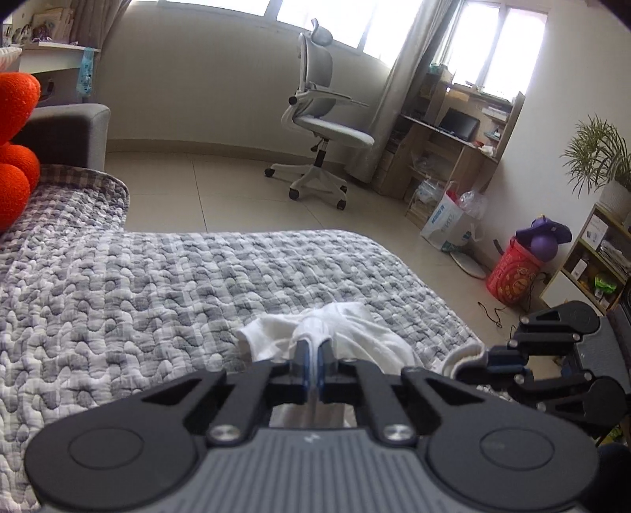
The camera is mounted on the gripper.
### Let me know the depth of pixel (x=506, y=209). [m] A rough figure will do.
Approx. 1.58m

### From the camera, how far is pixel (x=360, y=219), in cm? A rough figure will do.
Approx. 171cm

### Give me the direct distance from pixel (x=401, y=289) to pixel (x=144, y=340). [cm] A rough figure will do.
Approx. 35cm

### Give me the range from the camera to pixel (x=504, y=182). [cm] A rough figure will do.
Approx. 158cm

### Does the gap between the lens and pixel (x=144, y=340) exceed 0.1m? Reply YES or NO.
YES

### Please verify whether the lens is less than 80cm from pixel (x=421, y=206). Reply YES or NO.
NO

